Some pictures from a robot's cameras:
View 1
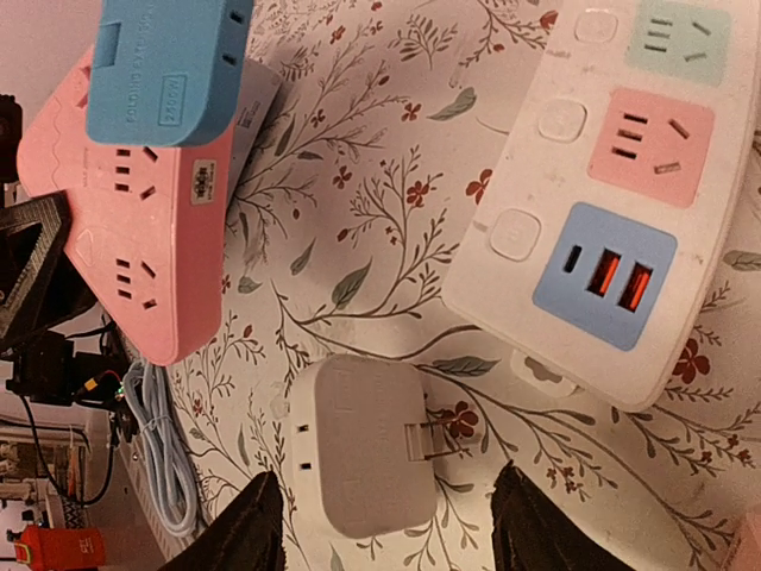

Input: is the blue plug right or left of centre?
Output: left
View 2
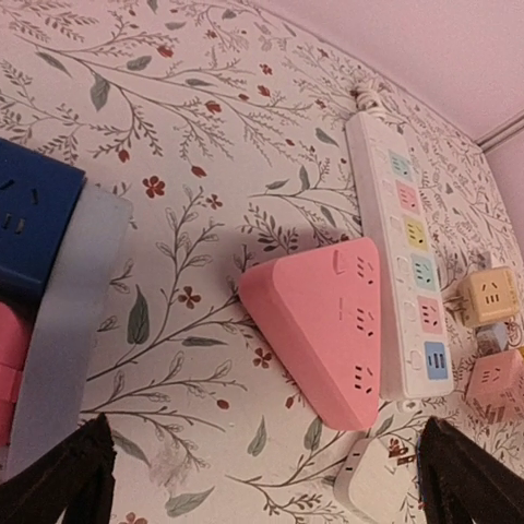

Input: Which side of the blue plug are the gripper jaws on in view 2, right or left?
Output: right
